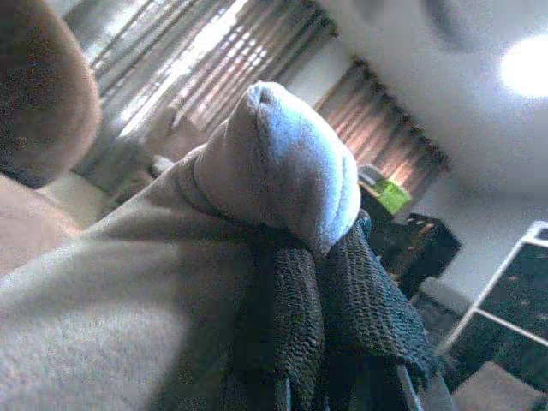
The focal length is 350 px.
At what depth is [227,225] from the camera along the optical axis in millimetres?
94

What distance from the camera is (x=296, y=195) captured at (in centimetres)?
6.9

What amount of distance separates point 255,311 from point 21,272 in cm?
6.2

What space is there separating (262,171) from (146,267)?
0.039m

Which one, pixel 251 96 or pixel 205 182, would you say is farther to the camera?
pixel 205 182

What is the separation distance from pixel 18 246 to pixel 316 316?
36.7 centimetres

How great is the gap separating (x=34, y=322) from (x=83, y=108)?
67.7 centimetres

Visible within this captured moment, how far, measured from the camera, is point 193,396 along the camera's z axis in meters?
0.069

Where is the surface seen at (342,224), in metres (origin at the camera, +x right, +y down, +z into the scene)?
(0.013, 0.004, 0.070)

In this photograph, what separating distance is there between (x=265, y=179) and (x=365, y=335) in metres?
0.035

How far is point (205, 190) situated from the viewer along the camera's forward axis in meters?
0.096

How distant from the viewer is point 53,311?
0.072 metres

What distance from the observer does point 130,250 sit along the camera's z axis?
0.291 feet

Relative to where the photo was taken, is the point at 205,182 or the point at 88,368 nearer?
the point at 88,368

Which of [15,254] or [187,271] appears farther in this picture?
[15,254]

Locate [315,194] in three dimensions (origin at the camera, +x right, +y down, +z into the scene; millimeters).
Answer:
(7, -2, 68)

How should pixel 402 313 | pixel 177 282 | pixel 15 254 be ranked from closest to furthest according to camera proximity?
1. pixel 402 313
2. pixel 177 282
3. pixel 15 254

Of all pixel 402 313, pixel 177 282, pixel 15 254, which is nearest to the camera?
pixel 402 313

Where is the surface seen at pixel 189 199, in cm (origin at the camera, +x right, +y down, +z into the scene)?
(-2.6, -0.2, 10.2)

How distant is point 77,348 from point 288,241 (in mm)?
46

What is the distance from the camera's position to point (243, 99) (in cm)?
7.4

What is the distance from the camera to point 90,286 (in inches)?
3.08

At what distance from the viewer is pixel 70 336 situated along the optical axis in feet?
0.221
